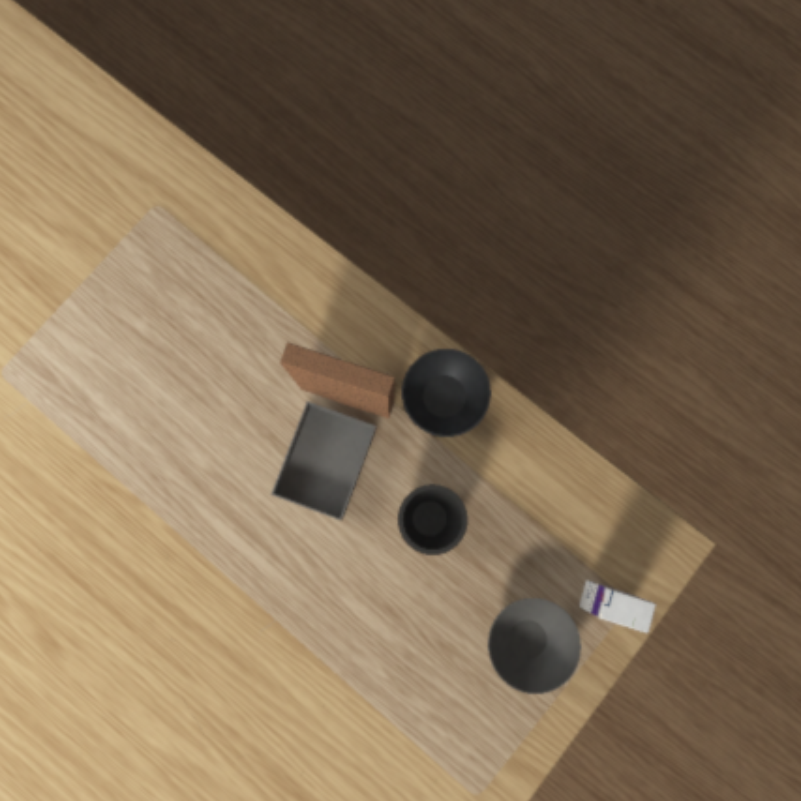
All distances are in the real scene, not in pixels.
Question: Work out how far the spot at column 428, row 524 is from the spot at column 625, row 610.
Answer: 19.0 cm

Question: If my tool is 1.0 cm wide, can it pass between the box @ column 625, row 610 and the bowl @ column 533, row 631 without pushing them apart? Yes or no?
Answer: yes

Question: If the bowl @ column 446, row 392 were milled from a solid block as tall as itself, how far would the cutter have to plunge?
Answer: 2.5 cm

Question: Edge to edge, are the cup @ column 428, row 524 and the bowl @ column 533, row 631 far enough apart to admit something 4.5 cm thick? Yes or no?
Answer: yes

